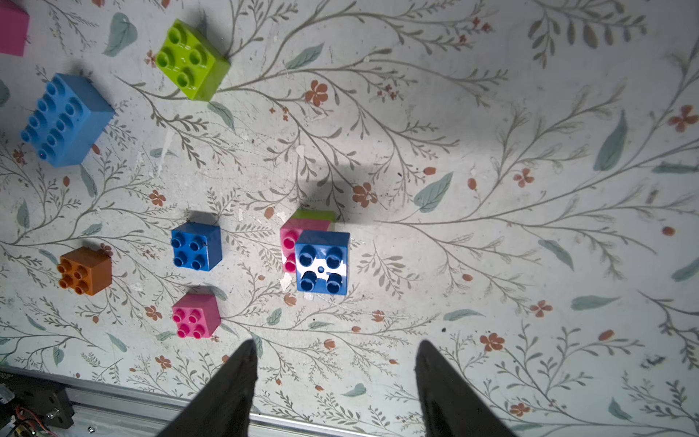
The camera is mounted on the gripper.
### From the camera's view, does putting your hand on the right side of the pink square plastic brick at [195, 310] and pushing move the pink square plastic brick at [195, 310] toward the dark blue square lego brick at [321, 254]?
No

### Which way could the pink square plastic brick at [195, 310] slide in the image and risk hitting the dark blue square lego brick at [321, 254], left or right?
Right

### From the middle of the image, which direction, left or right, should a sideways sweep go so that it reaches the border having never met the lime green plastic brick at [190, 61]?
Right

